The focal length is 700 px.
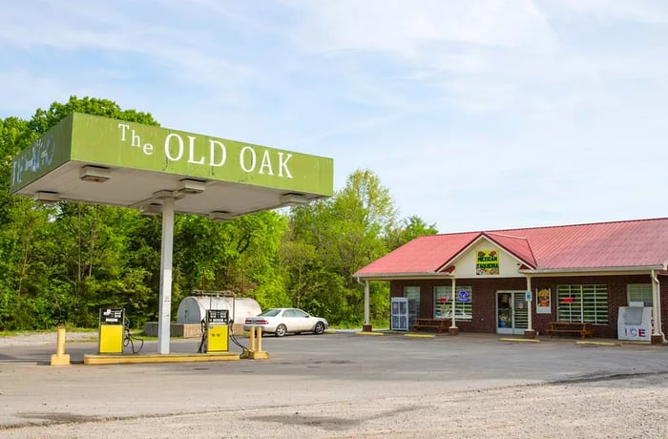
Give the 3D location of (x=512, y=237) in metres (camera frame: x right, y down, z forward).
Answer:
(8.93, 0.88, 35.00)

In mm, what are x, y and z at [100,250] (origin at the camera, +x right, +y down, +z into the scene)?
(-13605, 1808, 40875)

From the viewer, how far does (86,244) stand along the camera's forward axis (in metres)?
41.1

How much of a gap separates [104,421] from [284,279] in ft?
144

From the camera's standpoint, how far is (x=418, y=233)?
217ft

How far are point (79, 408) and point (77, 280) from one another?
3282cm

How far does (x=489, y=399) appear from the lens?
11.2 meters

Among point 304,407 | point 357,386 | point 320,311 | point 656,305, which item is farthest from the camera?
point 320,311

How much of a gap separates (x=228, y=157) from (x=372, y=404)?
30.0 ft

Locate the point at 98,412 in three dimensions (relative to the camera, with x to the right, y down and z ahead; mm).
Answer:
(-3214, 2640, 9578)

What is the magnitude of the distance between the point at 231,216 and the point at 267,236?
2122 centimetres

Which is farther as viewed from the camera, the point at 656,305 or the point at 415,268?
the point at 415,268

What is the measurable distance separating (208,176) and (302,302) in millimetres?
37272

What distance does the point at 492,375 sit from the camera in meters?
14.9

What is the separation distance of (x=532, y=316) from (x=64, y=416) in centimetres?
2648

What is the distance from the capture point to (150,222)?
43.8m

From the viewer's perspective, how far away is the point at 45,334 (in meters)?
34.2

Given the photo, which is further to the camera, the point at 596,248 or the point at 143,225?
the point at 143,225

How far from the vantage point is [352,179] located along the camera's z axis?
6359 cm

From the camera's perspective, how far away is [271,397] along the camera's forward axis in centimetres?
1145

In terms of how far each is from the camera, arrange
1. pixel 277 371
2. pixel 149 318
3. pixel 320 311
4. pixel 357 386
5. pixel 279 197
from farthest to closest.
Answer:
1. pixel 320 311
2. pixel 149 318
3. pixel 279 197
4. pixel 277 371
5. pixel 357 386

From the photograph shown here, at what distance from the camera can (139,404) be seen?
1046 centimetres

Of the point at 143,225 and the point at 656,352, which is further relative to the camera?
the point at 143,225
